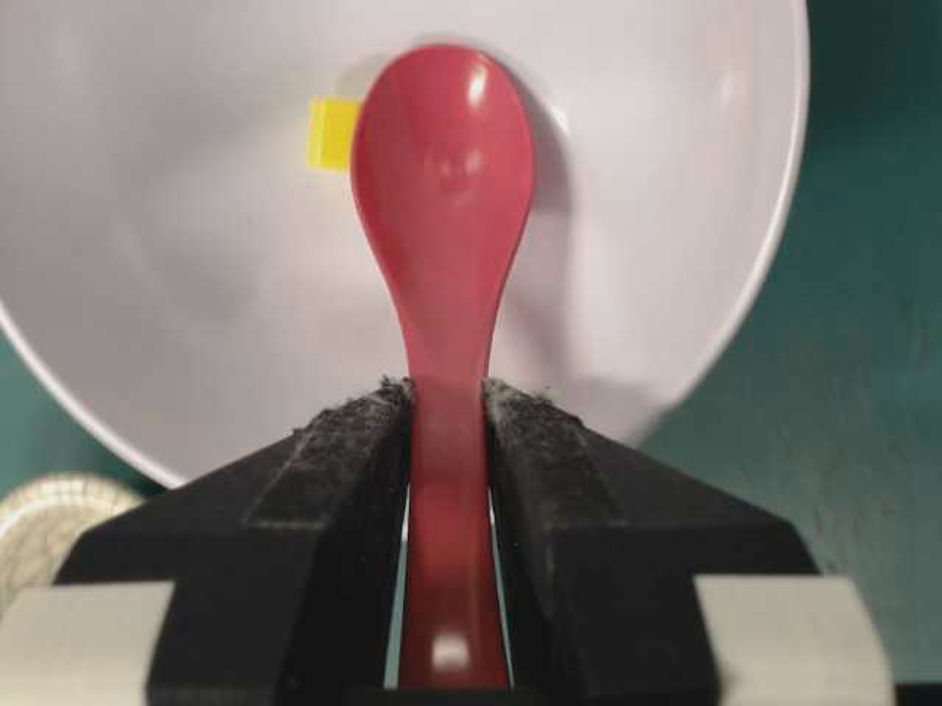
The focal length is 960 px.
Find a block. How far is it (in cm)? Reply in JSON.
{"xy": [330, 136], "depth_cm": 21.8}
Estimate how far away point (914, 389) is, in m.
0.235
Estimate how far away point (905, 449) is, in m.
0.238
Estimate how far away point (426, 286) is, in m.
0.173
